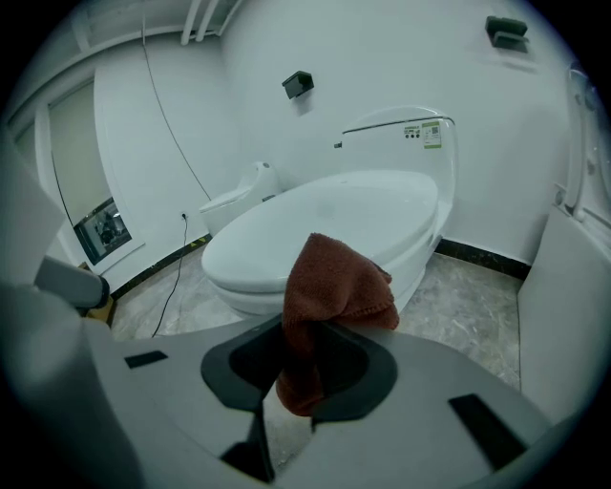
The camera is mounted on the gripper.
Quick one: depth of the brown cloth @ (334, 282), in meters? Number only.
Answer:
0.089
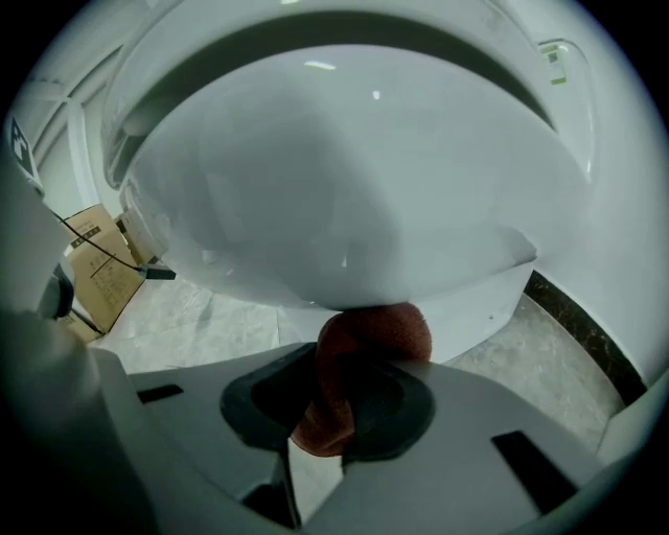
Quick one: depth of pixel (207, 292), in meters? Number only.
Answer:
0.598
